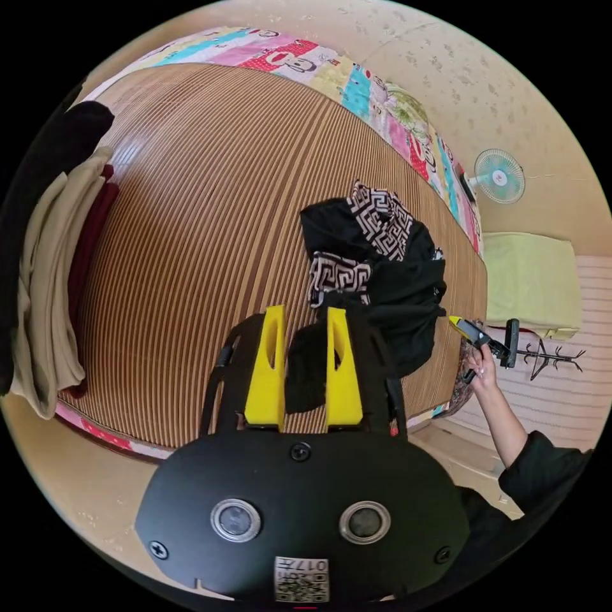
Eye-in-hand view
The range from the camera to the surface at (409, 270) is 359 millimeters.
Taking the black long sleeve at (389, 287) as the reference, the surface at (429, 247) is farther away by 73 millimeters.
The 3D distance between the surface at (305, 197) and the black long sleeve at (389, 287) comes to 237 millimeters.
Out of the surface at (459, 294) and the surface at (231, 250), the one further from the camera is the surface at (459, 294).
